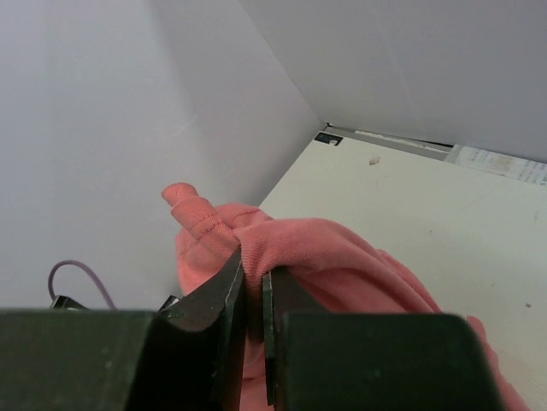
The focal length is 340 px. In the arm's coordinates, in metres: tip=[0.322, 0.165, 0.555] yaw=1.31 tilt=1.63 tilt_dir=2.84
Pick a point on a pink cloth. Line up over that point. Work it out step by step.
Pink cloth: pixel (297, 244)
Going straight down, the gripper lands: below the picture
Error right in the picture ~ 0.023 m
Error up in the picture ~ -0.013 m (measured parallel to the ground, though from here the point appears above the landing spot)
Picture right, in the arm's axes = (cos(yaw), sin(yaw)) = (cos(1.31), sin(1.31)) = (0.258, 0.966)
Picture up, in the arm's axes = (-sin(yaw), cos(yaw)) = (-0.966, 0.258)
Move = error right * picture right + error up * picture up = 0.023 * (0.258, 0.966) + (-0.013) * (-0.966, 0.258) = (0.018, 0.019) m
Goal = tip + move = (0.322, 0.165) + (0.018, 0.019) = (0.340, 0.184) m
Length of the move = sqrt(0.018**2 + 0.019**2) = 0.026 m
Lined up already (within 0.02 m)? 0.026 >= 0.02, so no
